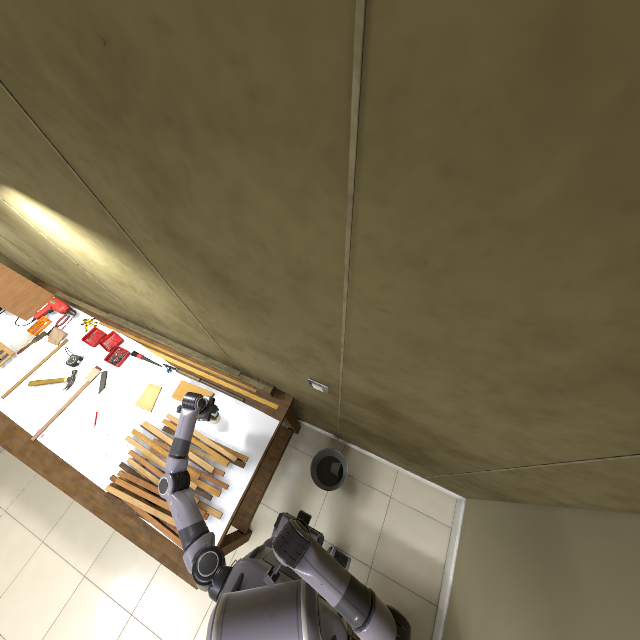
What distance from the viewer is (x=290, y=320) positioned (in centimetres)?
71.8

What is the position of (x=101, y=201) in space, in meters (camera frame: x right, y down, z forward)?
(-0.500, -0.271, 0.634)

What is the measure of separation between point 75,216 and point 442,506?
239.4 cm

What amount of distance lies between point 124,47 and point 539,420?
2.961 ft

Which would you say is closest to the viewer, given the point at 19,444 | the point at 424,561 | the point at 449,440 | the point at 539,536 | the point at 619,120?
the point at 619,120

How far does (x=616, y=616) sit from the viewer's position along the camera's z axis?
73.0 cm

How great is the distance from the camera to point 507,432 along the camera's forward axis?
70.3 cm

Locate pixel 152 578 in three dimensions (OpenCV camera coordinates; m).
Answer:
(-1.044, 1.612, 1.729)

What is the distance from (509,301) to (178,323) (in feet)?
4.202

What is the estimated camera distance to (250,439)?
1.386m

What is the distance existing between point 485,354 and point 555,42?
409 mm

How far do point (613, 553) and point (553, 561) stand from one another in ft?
0.855

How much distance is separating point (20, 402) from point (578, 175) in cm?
236.7

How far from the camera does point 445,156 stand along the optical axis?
0.864ft

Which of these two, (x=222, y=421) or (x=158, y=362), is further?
(x=158, y=362)

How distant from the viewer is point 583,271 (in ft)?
0.968

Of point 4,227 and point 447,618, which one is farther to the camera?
point 447,618

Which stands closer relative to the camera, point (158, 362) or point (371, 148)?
point (371, 148)

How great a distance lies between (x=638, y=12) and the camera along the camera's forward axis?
0.529ft

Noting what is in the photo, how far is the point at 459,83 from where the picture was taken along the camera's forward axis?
21.8 centimetres

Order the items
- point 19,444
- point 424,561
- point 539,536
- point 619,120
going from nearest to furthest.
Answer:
point 619,120
point 539,536
point 19,444
point 424,561

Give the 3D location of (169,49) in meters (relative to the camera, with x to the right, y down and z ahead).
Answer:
(-0.159, -0.286, 0.293)

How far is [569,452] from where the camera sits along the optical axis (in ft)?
2.121
